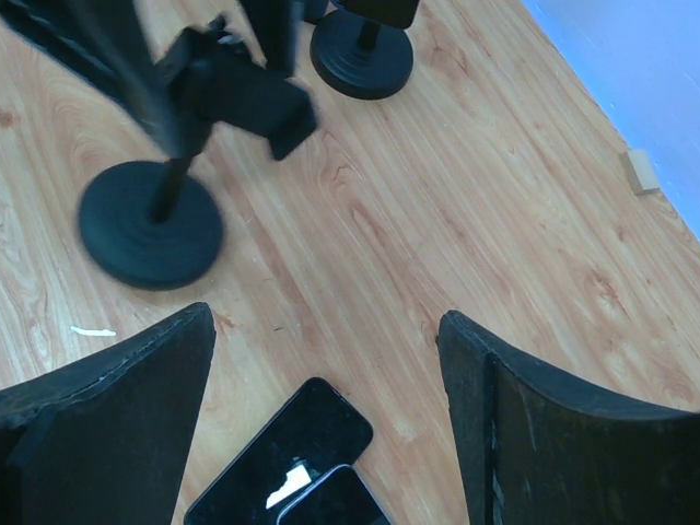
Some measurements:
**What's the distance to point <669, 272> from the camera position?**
That's 51 cm.

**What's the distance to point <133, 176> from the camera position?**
That's 40 cm.

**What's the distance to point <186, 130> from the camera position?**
That's 20 cm.

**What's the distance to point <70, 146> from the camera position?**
That's 41 cm.

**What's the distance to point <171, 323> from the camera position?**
That's 12 cm.

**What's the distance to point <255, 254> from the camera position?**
That's 42 cm.

